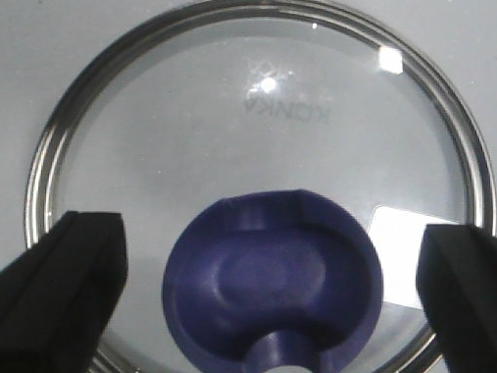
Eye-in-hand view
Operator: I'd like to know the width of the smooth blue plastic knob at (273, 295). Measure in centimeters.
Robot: 6.0 cm
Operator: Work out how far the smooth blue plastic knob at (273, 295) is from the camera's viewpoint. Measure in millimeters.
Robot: 135 mm
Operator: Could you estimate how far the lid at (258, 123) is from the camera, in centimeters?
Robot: 18.3 cm
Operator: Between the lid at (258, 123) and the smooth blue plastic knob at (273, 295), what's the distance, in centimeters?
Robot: 6.9 cm
